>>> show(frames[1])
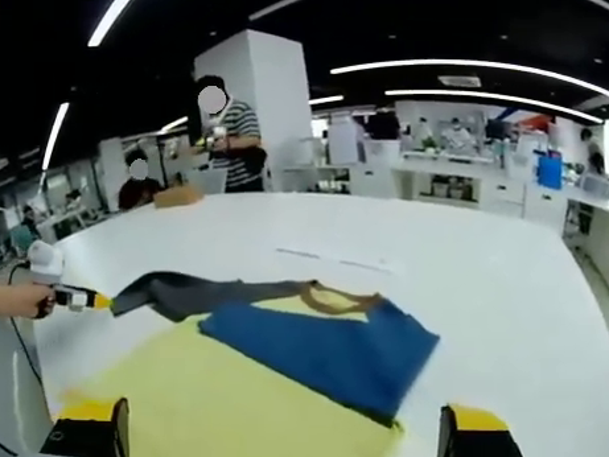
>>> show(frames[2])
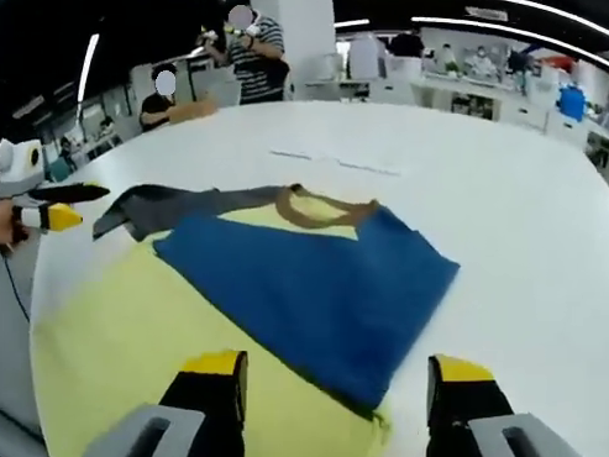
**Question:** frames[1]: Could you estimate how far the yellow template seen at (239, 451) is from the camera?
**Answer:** 0.2 metres

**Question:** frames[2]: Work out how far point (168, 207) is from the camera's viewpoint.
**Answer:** 0.4 metres

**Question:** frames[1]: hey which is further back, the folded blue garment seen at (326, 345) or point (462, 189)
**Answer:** point (462, 189)

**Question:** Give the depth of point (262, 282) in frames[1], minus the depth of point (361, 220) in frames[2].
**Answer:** 0.2 metres

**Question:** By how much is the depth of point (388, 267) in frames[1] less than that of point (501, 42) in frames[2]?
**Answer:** 2.5 metres

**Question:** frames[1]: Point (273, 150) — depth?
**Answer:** 3.1 metres

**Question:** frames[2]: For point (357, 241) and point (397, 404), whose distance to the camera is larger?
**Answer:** point (357, 241)

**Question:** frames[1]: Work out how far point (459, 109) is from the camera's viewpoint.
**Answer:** 4.5 metres

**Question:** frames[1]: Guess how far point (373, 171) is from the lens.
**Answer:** 2.5 metres

